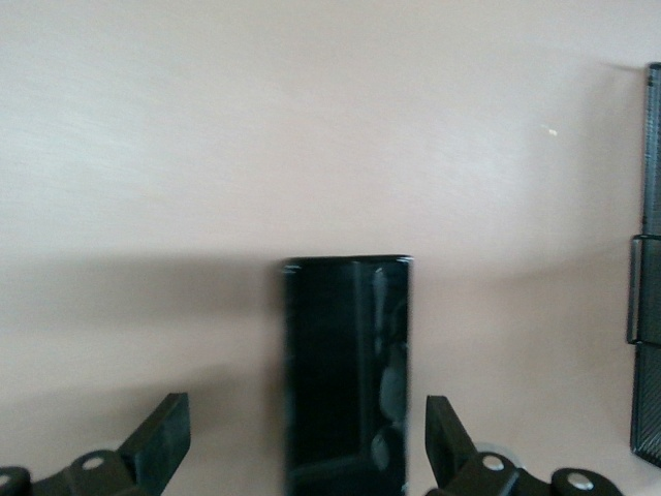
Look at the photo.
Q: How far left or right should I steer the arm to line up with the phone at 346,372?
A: 0.017 m right
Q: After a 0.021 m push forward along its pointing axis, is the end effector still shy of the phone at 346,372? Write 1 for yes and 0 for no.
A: 1
